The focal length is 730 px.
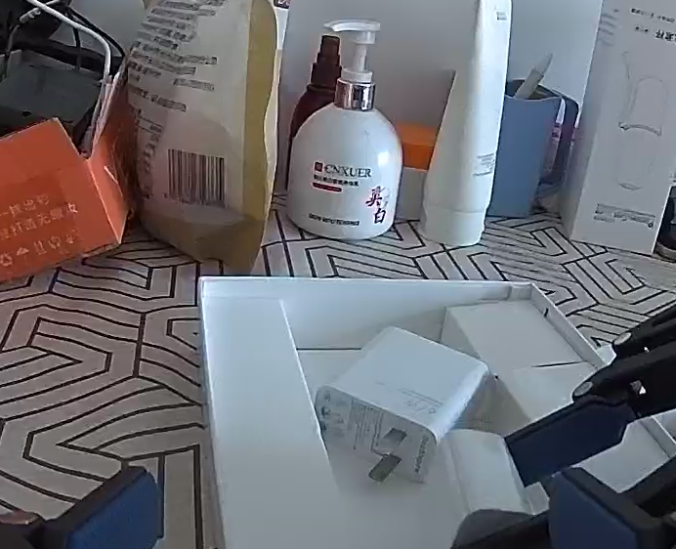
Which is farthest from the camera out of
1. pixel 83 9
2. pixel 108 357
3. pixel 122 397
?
pixel 83 9

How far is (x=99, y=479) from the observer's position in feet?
0.833

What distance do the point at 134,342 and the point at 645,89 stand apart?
397 mm

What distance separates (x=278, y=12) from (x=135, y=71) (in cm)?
11.7

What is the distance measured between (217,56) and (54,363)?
18.0cm

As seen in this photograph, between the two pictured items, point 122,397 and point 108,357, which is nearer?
point 122,397

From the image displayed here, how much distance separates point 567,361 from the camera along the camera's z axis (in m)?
0.317

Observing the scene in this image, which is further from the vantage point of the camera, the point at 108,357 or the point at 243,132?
the point at 243,132

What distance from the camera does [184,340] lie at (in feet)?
1.141

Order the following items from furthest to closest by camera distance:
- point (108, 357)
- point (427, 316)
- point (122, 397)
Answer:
point (427, 316) > point (108, 357) > point (122, 397)

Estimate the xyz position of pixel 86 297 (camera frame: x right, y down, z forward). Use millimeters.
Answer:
(-136, 11, 379)

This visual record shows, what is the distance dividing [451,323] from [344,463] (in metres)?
0.105

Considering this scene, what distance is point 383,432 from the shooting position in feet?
0.898

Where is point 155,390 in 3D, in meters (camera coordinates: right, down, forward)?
(-0.080, 0.050, 0.310)

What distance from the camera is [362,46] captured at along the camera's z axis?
1.531 ft

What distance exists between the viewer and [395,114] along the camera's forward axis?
595 mm

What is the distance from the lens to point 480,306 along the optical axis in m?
0.362

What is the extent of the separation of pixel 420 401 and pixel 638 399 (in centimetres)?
9.0

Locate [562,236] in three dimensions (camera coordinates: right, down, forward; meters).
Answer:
(0.176, -0.031, 0.555)

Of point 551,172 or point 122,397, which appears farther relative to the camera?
point 551,172

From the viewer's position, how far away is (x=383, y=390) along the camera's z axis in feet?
0.930

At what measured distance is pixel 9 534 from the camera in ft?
0.297

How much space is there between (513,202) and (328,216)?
0.171 metres
